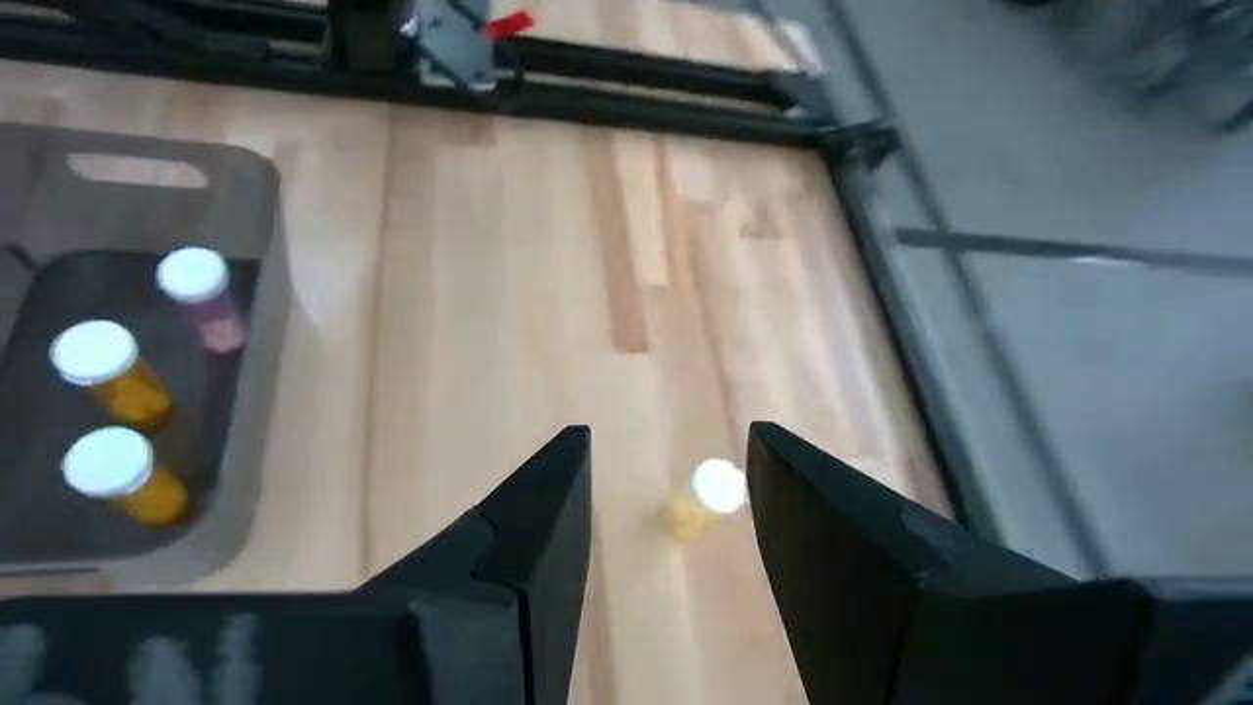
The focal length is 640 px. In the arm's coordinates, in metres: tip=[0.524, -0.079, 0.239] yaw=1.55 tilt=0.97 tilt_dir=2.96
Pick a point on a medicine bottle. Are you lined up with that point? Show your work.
Medicine bottle: at (707, 496)
Where the gripper would land, going straight down: (532, 658)
Offset right in the image ~ 0.071 m
Offset up in the image ~ 0.063 m
Image right, in the arm's axes = (cos(yaw), sin(yaw)) = (cos(1.55), sin(1.55)) = (0.021, 1.000)
Image up, in the arm's axes = (-sin(yaw), cos(yaw)) = (-1.000, 0.021)
Move = offset right * image right + offset up * image up = 0.071 * (0.021, 1.000) + 0.063 * (-1.000, 0.021) = (-0.062, 0.072) m
Goal = tip + move = (0.524, -0.079) + (-0.062, 0.072) = (0.462, -0.007) m
Distance to move = sqrt((-0.062)**2 + 0.072**2) = 0.095 m
Lined up (within 0.02 m)? 0.095 >= 0.02, so no
